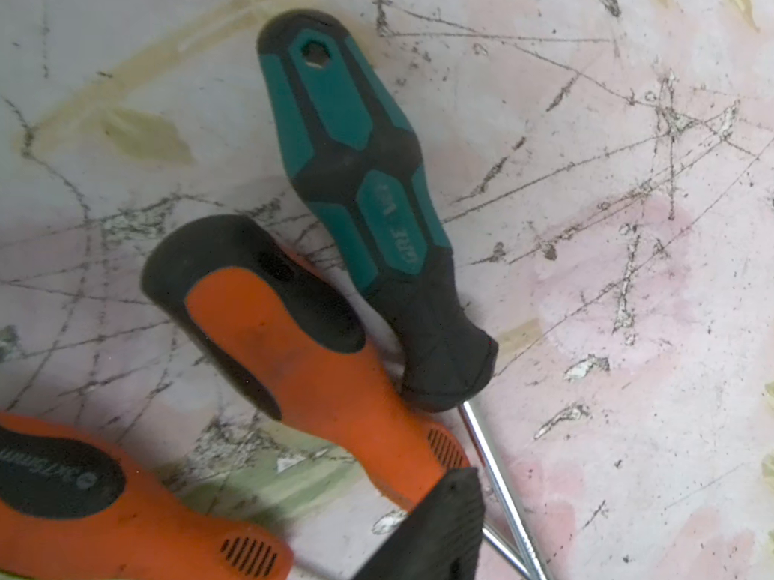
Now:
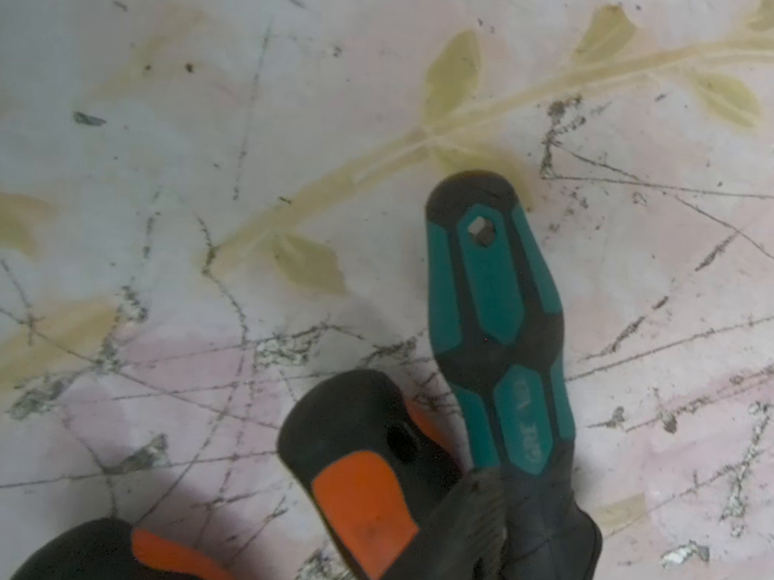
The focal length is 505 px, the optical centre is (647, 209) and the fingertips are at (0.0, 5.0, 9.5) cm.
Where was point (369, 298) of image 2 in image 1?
[220, 165]
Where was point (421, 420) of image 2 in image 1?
[298, 261]
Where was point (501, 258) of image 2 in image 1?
[339, 75]
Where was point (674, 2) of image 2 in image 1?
out of view
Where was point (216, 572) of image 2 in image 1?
[101, 441]
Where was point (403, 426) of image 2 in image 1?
[275, 254]
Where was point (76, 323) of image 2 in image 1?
out of view
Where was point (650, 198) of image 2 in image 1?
[490, 48]
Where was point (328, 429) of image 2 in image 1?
[191, 251]
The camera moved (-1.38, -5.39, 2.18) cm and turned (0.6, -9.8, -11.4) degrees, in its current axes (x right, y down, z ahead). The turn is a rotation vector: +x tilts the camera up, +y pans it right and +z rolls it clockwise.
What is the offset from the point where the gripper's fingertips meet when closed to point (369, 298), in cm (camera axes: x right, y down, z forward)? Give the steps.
Same point in image 1: (220, 165)
Lens distortion: small
Without the rotation = (220, 165) rotated by (-0.6, 9.8, 11.4) degrees = (365, 109)
Shift in y = 109 - 298 = -189 px
Pixels from centre = 109 - 209 = -100 px
Depth = (focal length * move down - pixels from centre * move ahead) / shift = (505 * (-5.39) - (-100) * 2.18) / (-189) = (-2721.95 - (-218)) / (-189) = -2503.95 / (-189) = 13.2 cm
Right of the camera = (x - centre x) * depth / focal length = (369 - 647) * 13.2 / 505 = -7.3 cm
Down from the camera = (y - centre y) * depth / focal length = (298 - 209) * 13.2 / 505 = 2.3 cm
Offset = (right, down, depth) - fingertips = (-7.3, 2.3, 13.2) - (0.0, 5.0, 9.5) = (-7.3, -2.7, 3.7) cm
Would the fingertips close on that exact spot? no
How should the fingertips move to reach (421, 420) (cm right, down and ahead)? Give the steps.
Same point in image 1: (298, 261)
Lens distortion: small
Without the rotation = (298, 261) rotated by (-0.6, 9.8, 11.4) degrees = (409, 206)
Shift in y = 206 - 420 = -214 px
Pixels from centre = 206 - 209 = -3 px
Depth = (focal length * move down - pixels from centre * move ahead) / shift = (505 * (-5.39) - (-3) * 2.18) / (-214) = (-2721.95 - (-6.54)) / (-214) = -2715.41 / (-214) = 12.7 cm
Right of the camera ~ -5.7 cm
Down from the camera ~ 5.0 cm
Offset = (right, down, depth) - fingertips = (-5.7, 5.0, 12.7) - (0.0, 5.0, 9.5) = (-5.7, 0.0, 3.2) cm
Would the fingertips close on that exact spot? no
